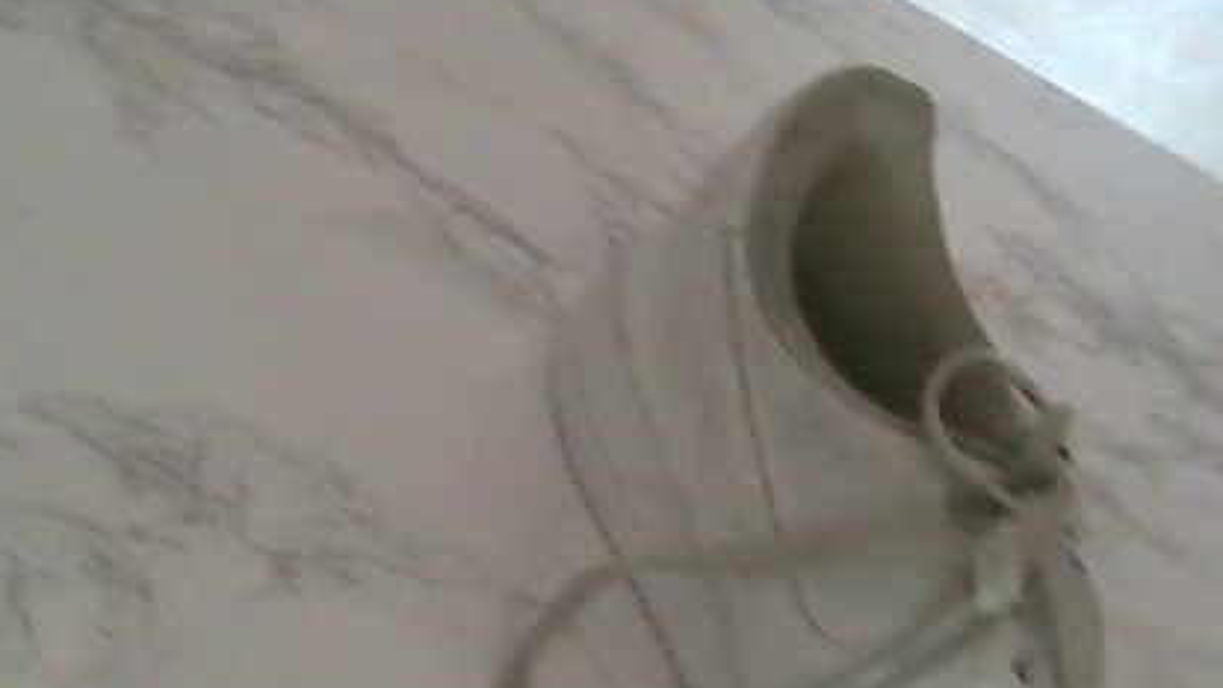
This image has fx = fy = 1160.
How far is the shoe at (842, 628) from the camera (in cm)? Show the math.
Real size ≈ 13.1 cm
Edge pixels: (504, 674), (1092, 595)
Apparent size = √((1092 − 504)² + (674 − 595)²) = 593 px
Distance = focal length × real size ÷ apparent size = 1160 × 13.1 ÷ 593 = 25.6 cm
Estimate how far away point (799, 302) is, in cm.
26.4
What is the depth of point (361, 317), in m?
0.298
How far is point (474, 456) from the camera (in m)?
0.294
